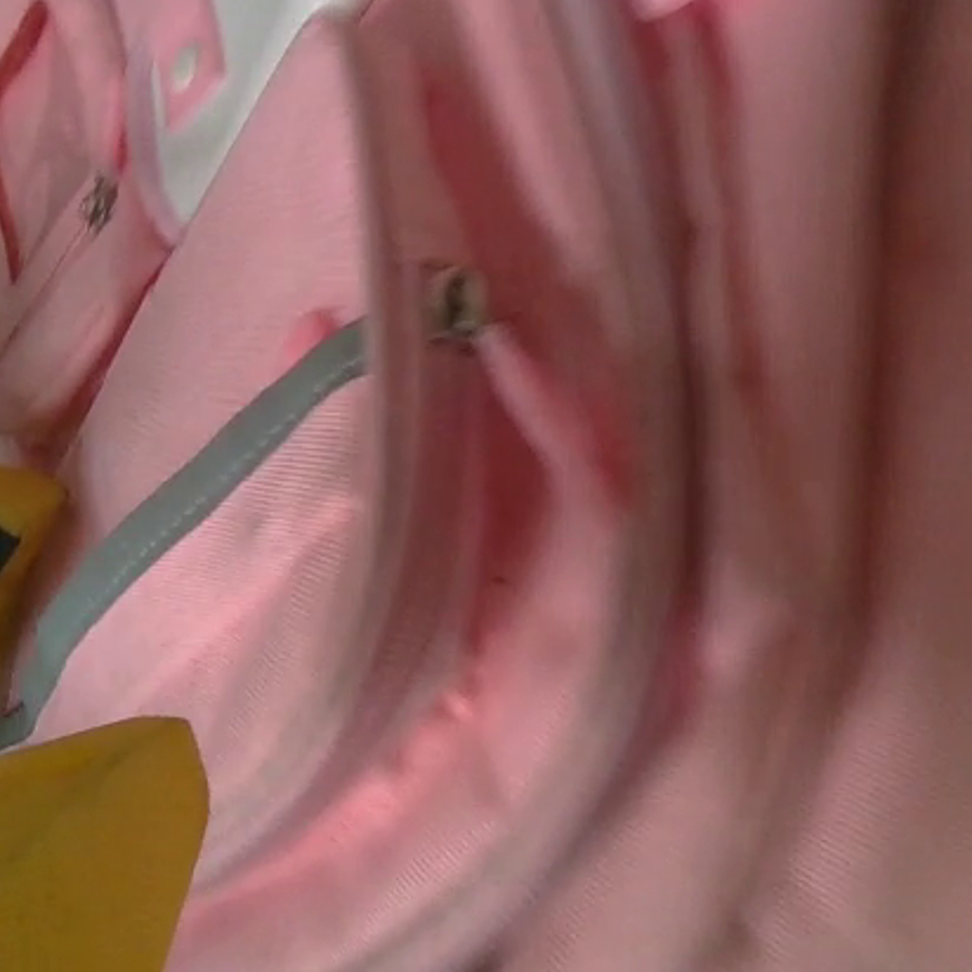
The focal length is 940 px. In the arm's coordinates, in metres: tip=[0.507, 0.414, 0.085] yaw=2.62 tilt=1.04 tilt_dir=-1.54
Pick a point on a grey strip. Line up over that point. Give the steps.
Grey strip: pixel (185, 501)
Where the gripper would land: (814, 759)
Gap right in the image: about -0.085 m
Gap up in the image: about 0.041 m
Image right, in the arm's axes = (cos(yaw), sin(yaw)) = (cos(2.62), sin(2.62)) = (-0.867, 0.498)
Image up, in the arm's axes = (-sin(yaw), cos(yaw)) = (-0.498, -0.867)
Move = gap right * image right + gap up * image up = -0.085 * (-0.867, 0.498) + 0.041 * (-0.498, -0.867) = (0.053, -0.078) m
Target = tip + move = (0.507, 0.414) + (0.053, -0.078) = (0.560, 0.336) m
Length of the move = sqrt(0.053^2 + (-0.078)^2) = 0.094 m
Lined up already (within 0.02 m)? 0.094 >= 0.02, so no
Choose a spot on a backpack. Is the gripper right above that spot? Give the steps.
Backpack: pixel (520, 263)
Where the gripper would land: (814, 759)
Gap right in the image: about -0.022 m
Gap up in the image: about 0.069 m
Image right, in the arm's axes = (cos(yaw), sin(yaw)) = (cos(2.62), sin(2.62)) = (-0.867, 0.498)
Image up, in the arm's axes = (-sin(yaw), cos(yaw)) = (-0.498, -0.867)
Move = gap right * image right + gap up * image up = -0.022 * (-0.867, 0.498) + 0.069 * (-0.498, -0.867) = (-0.015, -0.071) m
Target = tip + move = (0.507, 0.414) + (-0.015, -0.071) = (0.492, 0.343) m
Length of the move = sqrt((-0.015)^2 + (-0.071)^2) = 0.073 m
Lined up (within 0.02 m)? 0.073 >= 0.02, so no
